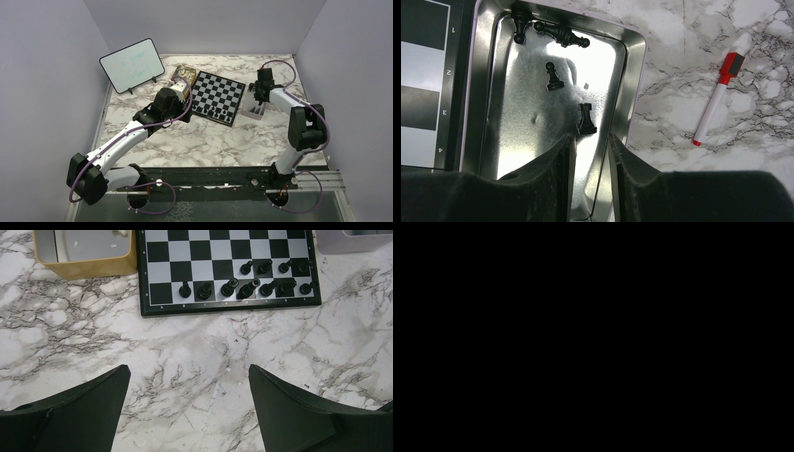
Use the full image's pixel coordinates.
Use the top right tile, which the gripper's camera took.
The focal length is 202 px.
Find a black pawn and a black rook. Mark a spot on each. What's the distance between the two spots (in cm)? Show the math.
Black pawn: pixel (553, 79), depth ~ 17.3 cm
Black rook: pixel (586, 120), depth ~ 18.6 cm
Offset across the image ~ 4.5 cm
Depth offset = 18.6 - 17.3 = 1.3 cm
Distance = sqrt(offset across the image**2 + depth offset**2) = sqrt(4.5**2 + 1.3**2) = 4.7 cm
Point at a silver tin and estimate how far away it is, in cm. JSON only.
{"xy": [630, 69], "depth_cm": 18.4}
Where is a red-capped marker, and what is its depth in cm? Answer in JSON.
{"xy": [718, 97], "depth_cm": 21.3}
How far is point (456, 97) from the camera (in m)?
0.157
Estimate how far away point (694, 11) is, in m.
0.198
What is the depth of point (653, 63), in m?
0.199
